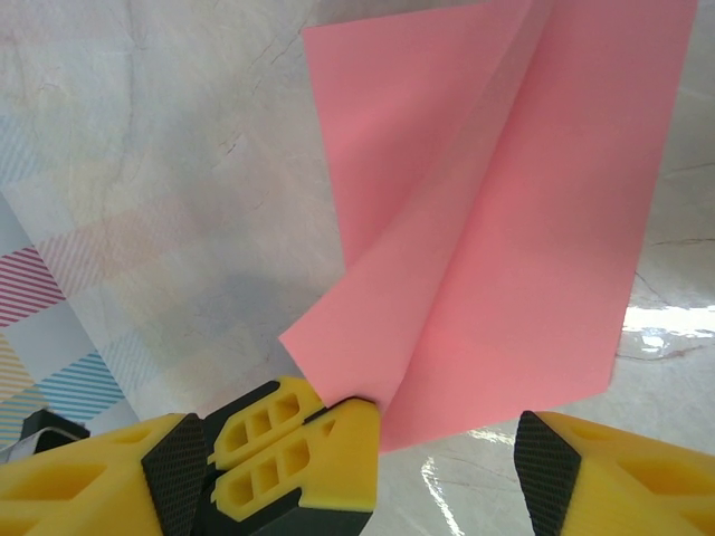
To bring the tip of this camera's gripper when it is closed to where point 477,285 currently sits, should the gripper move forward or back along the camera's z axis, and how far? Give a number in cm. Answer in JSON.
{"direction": "forward", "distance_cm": 4.8}

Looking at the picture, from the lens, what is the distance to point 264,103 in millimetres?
167

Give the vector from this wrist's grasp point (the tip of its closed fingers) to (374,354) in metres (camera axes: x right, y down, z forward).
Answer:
(0.007, -0.004, 0.067)

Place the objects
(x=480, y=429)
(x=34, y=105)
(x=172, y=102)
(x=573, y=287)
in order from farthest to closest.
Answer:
(x=34, y=105)
(x=172, y=102)
(x=480, y=429)
(x=573, y=287)

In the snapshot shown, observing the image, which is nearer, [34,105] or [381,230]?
[381,230]

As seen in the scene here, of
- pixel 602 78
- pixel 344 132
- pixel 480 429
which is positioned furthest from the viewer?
pixel 480 429

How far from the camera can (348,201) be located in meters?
0.162

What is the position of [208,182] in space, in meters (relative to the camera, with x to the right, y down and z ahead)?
(-0.072, -0.043, 0.218)

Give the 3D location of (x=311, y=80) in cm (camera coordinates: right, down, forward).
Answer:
(-1.4, -6.3, 14.7)

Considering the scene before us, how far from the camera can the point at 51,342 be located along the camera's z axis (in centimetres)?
59.6

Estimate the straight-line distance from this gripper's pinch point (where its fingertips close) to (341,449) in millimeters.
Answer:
65

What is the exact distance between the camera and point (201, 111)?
0.639 feet

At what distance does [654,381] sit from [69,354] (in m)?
0.690

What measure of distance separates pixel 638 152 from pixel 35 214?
22.51 inches

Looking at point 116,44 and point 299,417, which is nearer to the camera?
point 299,417

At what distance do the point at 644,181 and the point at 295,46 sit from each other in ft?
0.363

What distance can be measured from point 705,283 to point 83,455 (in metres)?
0.131

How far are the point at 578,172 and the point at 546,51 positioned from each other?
29mm

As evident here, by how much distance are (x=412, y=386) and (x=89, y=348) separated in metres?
0.599

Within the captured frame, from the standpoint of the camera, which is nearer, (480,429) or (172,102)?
(480,429)

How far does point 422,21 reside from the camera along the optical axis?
0.374 ft

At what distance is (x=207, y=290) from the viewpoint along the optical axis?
278 mm

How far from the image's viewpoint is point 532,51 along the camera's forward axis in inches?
3.97

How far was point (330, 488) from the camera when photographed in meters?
0.146

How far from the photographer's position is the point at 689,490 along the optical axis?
6.5 centimetres

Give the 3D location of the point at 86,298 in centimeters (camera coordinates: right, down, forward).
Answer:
(-30.7, 3.4, 50.3)

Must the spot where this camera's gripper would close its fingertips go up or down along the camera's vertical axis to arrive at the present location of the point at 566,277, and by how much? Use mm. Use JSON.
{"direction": "up", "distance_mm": 33}
